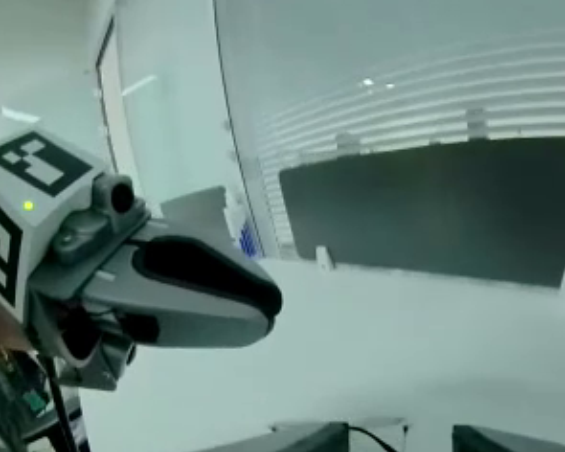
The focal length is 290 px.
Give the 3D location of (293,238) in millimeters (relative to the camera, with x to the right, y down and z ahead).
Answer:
(30, 33, 810)

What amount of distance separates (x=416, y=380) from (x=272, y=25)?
82.2cm

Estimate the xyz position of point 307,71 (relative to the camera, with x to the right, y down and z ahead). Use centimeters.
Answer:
(3.8, -35.2, 65.6)

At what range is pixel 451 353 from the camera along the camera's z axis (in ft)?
0.971

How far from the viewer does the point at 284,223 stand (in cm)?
86.1

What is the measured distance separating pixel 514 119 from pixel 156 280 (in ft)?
1.637

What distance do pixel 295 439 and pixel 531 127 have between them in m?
0.500

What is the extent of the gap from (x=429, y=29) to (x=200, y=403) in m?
0.691

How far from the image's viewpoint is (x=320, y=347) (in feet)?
1.365

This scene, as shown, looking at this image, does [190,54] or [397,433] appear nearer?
[397,433]

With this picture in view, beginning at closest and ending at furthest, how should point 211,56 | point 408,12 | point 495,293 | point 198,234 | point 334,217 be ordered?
1. point 198,234
2. point 495,293
3. point 408,12
4. point 334,217
5. point 211,56

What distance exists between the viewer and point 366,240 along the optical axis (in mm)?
605

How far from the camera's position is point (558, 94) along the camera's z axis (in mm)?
286

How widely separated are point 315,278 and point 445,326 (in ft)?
1.212

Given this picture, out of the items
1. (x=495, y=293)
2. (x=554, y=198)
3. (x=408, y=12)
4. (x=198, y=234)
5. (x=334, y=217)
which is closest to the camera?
(x=198, y=234)

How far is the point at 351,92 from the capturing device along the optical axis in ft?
1.903

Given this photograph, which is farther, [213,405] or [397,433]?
[213,405]

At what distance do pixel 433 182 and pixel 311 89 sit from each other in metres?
0.371

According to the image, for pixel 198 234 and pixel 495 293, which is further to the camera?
pixel 495 293

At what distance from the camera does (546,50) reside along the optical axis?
284 mm

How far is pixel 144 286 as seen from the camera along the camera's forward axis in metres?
0.161

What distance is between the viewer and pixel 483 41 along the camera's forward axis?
0.358 meters

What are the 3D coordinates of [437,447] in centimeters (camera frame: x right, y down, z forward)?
(12.6, 20.4, 18.9)
